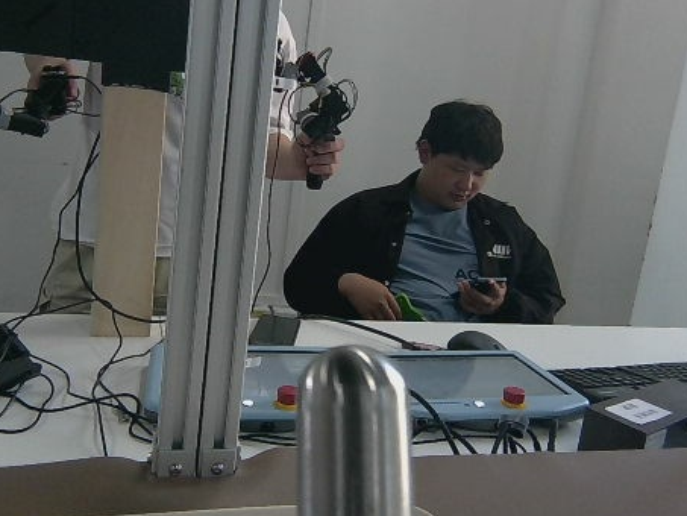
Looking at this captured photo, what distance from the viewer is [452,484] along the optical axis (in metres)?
0.602

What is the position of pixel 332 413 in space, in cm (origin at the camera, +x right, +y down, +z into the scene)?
(-0.2, 2.7, 12.5)

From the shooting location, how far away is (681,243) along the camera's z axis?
87.94 inches

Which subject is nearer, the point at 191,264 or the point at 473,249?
the point at 191,264

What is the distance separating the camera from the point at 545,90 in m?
2.486

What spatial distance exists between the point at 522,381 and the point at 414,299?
67.6 centimetres

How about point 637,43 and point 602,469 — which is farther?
point 637,43

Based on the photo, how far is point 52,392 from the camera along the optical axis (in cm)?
90.4

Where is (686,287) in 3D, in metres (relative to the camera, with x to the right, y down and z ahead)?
(1.080, 0.093, 2.287)

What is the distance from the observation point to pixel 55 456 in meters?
0.763

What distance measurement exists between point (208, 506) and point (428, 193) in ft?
4.599

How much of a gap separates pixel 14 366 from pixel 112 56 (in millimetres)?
460

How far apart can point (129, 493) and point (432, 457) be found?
27.1 cm

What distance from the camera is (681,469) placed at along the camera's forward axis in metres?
0.685

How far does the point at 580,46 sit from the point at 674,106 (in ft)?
1.300

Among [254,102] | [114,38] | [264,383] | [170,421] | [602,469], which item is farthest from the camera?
[114,38]

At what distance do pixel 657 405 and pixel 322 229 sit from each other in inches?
40.25

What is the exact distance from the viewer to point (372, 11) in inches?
92.68

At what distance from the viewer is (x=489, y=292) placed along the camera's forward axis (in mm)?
1638

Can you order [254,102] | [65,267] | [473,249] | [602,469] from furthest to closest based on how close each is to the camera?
[473,249] → [65,267] → [602,469] → [254,102]

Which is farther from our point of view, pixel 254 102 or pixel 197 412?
pixel 197 412

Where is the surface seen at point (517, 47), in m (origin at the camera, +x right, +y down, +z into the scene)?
(0.613, -0.740, 2.504)

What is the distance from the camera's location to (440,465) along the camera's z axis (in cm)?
63.2
